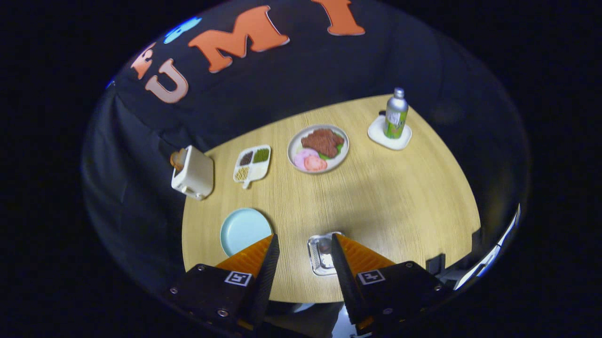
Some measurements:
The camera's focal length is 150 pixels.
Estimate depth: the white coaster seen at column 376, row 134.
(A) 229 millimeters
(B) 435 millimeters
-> (B)
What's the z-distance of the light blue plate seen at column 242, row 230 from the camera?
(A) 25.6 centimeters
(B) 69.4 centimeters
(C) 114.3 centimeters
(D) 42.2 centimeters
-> (D)
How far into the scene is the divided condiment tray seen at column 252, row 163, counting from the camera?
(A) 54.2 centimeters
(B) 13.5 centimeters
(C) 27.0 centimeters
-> (A)
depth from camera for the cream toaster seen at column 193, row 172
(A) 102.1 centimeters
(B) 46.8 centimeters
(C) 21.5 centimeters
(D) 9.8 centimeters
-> (B)
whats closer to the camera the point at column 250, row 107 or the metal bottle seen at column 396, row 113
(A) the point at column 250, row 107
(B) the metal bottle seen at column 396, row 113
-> (B)
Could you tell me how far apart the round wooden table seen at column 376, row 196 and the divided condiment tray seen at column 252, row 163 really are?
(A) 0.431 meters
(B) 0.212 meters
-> (A)
